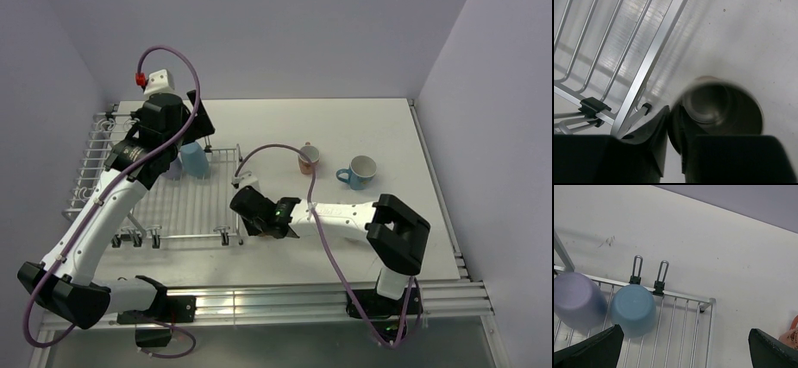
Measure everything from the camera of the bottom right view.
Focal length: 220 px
Input: How far sideways must you move the gripper to be aligned with the lavender cup at (576, 298)? Roughly is fine.
Output: 147 millimeters left
Input: Quick one: fingertip distance to the blue cup at (633, 310)? Roughly is fine.
Output: 172 millimeters
Input: What's the approach distance from the fingertips to the lavender cup at (576, 298)? Roughly is fine.
Output: 106 millimeters
